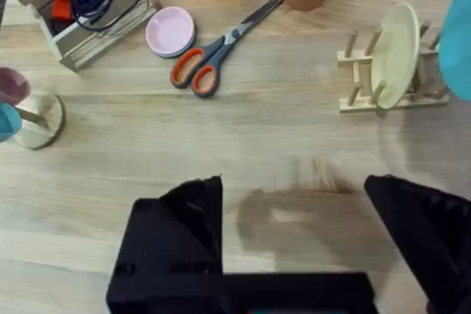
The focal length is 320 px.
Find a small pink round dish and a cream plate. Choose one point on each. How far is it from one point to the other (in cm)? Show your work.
Small pink round dish: at (170, 31), depth: about 49.9 cm
Cream plate: at (397, 55), depth: about 35.1 cm
Difference across the image: about 28.8 cm
Depth difference = 49.9 - 35.1 = 14.8 cm
Distance = sqrt(difference across the image^2 + depth difference^2) = sqrt(28.8^2 + 14.8^2) = 32.4 cm
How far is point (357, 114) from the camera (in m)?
0.424
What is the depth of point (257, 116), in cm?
45.4
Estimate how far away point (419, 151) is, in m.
0.398
